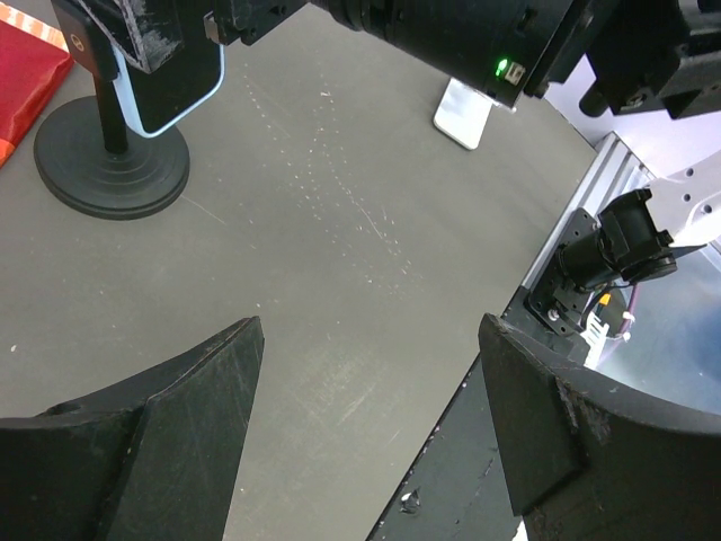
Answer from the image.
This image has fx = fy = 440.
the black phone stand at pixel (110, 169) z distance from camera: 34.5 centimeters
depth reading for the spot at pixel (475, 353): 45.2 centimeters
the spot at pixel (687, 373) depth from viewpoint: 58.1 centimeters
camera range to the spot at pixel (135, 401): 7.8 centimeters
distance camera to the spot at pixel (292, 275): 39.8 centimeters
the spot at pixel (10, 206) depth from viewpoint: 32.2 centimeters
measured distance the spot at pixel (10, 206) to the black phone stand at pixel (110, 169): 7.3 centimeters
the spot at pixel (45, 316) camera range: 30.8 centimeters
